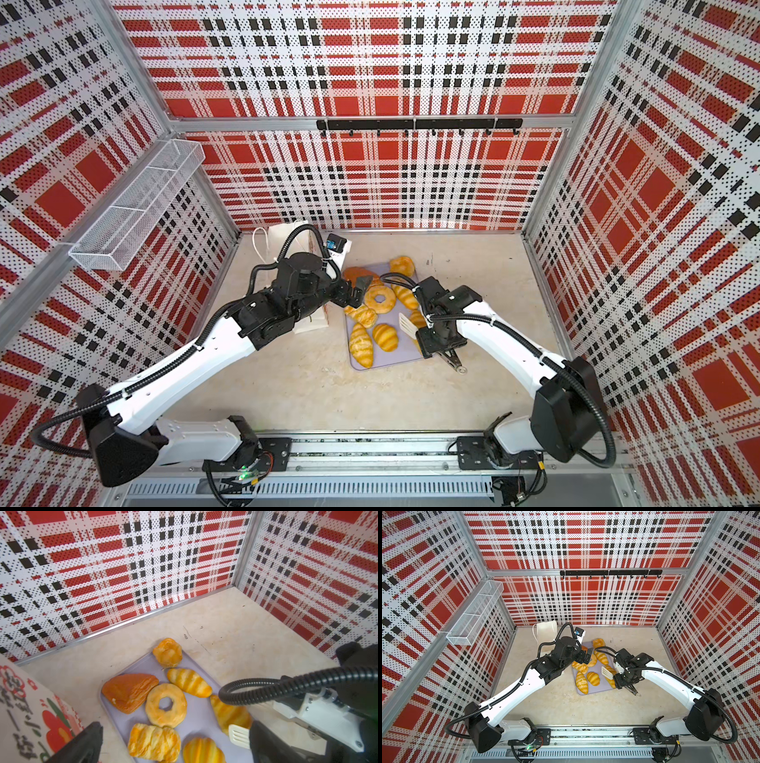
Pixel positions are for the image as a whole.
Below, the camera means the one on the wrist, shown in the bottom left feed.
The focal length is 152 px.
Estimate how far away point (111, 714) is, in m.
0.380
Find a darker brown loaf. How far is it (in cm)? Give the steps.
Location: (129, 692)
Opposite edges: (117, 675), (144, 701)
Size in pixels = sqrt((144 - 117)^2 + (701 - 675)^2) = 37 px
Real size: about 9.5 cm
Depth = focal length * real size / size in pixels = 152 * 9.5 / 37 = 39.0 cm
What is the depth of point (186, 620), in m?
0.593
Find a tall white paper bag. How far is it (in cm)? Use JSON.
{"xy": [15, 697], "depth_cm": 19.0}
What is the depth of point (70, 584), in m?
0.438
